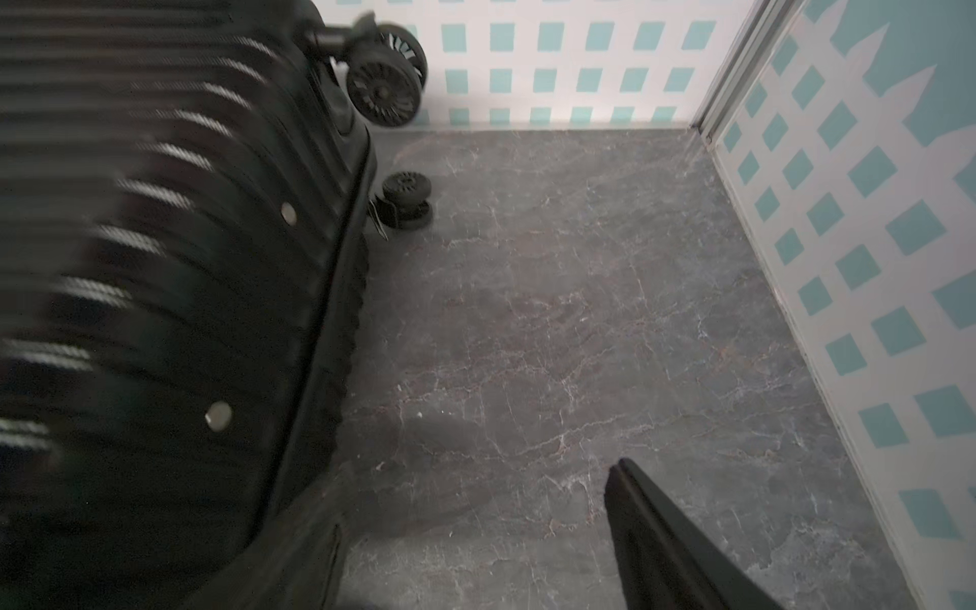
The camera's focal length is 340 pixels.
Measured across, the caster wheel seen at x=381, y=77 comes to fifty-three millimetres.
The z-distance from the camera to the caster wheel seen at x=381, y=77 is two hundred thirty-nine millimetres.
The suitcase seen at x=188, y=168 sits one hundred fifty-one millimetres from the camera.
